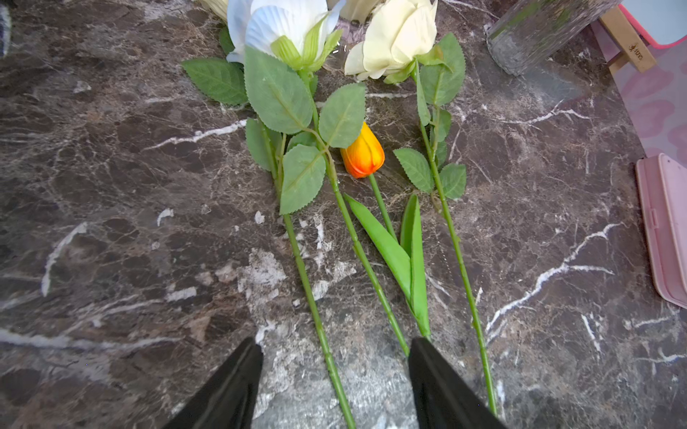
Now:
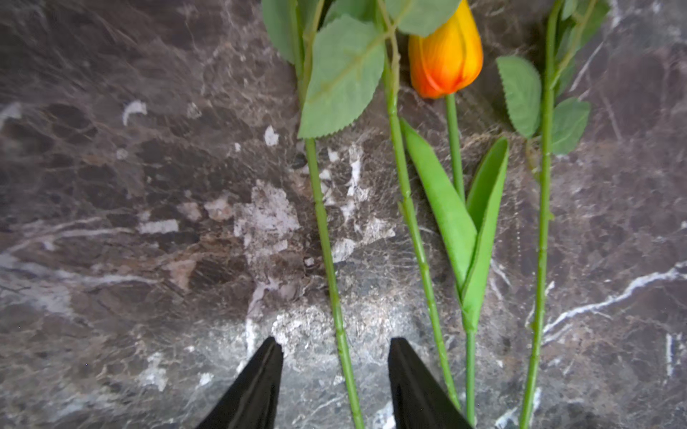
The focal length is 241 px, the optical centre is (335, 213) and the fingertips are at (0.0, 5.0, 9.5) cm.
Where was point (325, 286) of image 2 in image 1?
[311, 320]
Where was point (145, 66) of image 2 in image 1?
[173, 186]
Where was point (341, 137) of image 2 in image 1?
[307, 210]
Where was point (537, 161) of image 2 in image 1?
[440, 205]
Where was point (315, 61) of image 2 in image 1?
[284, 170]
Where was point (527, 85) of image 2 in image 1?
[417, 161]
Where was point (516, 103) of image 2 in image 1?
[412, 173]
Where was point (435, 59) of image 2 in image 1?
[355, 157]
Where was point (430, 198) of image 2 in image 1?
[373, 240]
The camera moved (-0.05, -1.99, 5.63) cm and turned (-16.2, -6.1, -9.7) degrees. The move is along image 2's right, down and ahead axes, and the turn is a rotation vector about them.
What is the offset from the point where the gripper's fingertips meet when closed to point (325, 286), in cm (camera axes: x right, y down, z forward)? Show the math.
Same point in image 1: (311, 320)
Lens distortion: small, but non-square pixels can throw off triangulation
Estimated depth ≈ 13.8 cm
Right of the camera ≈ -0.6 cm
Down from the camera ≈ 3.9 cm
From the fingertips = (right, down, depth) - fingertips = (-0.6, 3.9, 13.8) - (0.0, 5.0, 9.5) = (-0.6, -1.1, 4.3) cm
Between the fingers? no
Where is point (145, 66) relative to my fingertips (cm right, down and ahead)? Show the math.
Same point in image 1: (173, 186)
Lens distortion: small
Without the rotation = (173, 186) rotated by (16.2, 6.1, 9.7) degrees = (208, 91)
Shift in x = 208 - 145 = 63 px
Pixels from centre = 208 - 335 = -127 px
Depth = (focal length × move right - pixels from centre × move ahead) / shift = (241 × (-0.05) - (-127) × 5.63) / 63 = (-12.05 - (-715.01)) / 63 = 702.96 / 63 = 11.2 cm
Right of the camera ≈ -8.8 cm
Down from the camera ≈ -6.5 cm
From the fingertips = (right, down, depth) - fingertips = (-8.8, -6.5, 11.2) - (0.0, 5.0, 9.5) = (-8.8, -11.5, 1.7) cm
Between the fingers? no
